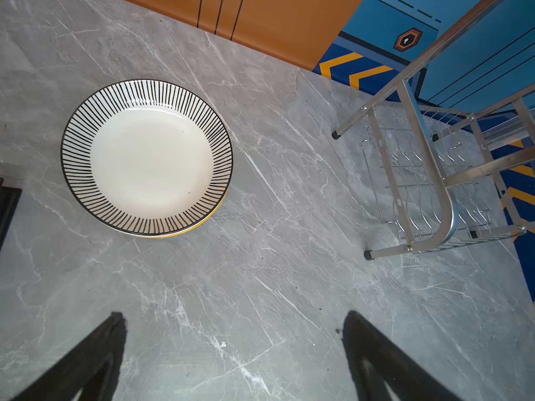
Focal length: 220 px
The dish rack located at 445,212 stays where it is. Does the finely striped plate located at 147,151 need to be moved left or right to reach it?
Right

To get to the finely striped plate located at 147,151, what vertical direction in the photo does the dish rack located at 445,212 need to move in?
Up

